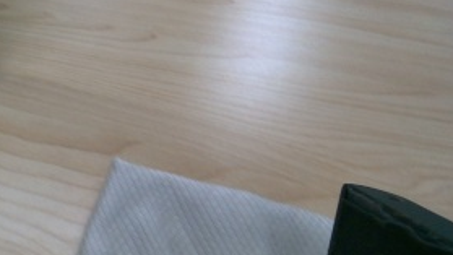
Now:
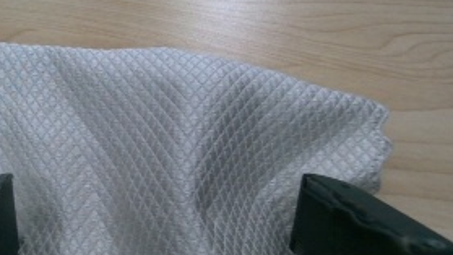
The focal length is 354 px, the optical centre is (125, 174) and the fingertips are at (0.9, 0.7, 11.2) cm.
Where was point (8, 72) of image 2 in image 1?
[138, 189]
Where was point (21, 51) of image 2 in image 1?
[149, 174]
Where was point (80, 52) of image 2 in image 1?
[190, 182]
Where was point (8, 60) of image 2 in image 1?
[139, 180]
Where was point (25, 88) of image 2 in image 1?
[149, 203]
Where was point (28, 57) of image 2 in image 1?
[153, 180]
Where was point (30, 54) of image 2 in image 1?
[154, 177]
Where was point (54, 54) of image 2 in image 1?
[171, 180]
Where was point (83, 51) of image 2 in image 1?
[192, 182]
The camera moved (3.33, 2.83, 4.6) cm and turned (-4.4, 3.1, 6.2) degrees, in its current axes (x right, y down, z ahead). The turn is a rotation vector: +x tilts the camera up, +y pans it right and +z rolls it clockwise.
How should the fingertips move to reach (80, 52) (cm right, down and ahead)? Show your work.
Same point in image 1: (190, 182)
Lens distortion: small
With the camera's turn undone = (190, 182) rotated by (4.4, -3.1, -6.2) degrees = (170, 149)
Shift in y = 149 - 52 = 97 px
Pixels from centre = 149 - 174 = -25 px
Depth = (focal length × move down - pixels from centre × move ahead) / shift = (354 × 2.83 - (-25) × 4.6) / 97 = (1001.82 - (-115)) / 97 = 1116.82 / 97 = 11.5 cm
Right of the camera = (x - centre x) × depth / focal length = (80 - 125) × 11.5 / 354 = -1.5 cm
Down from the camera = (y - centre y) × depth / focal length = (52 - 174) × 11.5 / 354 = -4.0 cm
From the fingertips = (right, down, depth) - fingertips = (-1.5, -4.0, 11.5) - (0.9, 0.7, 11.2) = (-2.4, -4.7, 0.3) cm
Between the fingers? no
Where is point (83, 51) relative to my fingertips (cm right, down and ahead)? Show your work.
Same point in image 1: (192, 182)
Lens distortion: small
With the camera's turn undone = (192, 182) rotated by (4.4, -3.1, -6.2) degrees = (171, 149)
Shift in y = 149 - 51 = 98 px
Pixels from centre = 149 - 174 = -25 px
Depth = (focal length × move down - pixels from centre × move ahead) / shift = (354 × 2.83 - (-25) × 4.6) / 98 = (1001.82 - (-115)) / 98 = 1116.82 / 98 = 11.4 cm
Right of the camera = (x - centre x) × depth / focal length = (83 - 125) × 11.4 / 354 = -1.4 cm
Down from the camera = (y - centre y) × depth / focal length = (51 - 174) × 11.4 / 354 = -4.0 cm
From the fingertips = (right, down, depth) - fingertips = (-1.4, -4.0, 11.4) - (0.9, 0.7, 11.2) = (-2.3, -4.7, 0.2) cm
Between the fingers? no
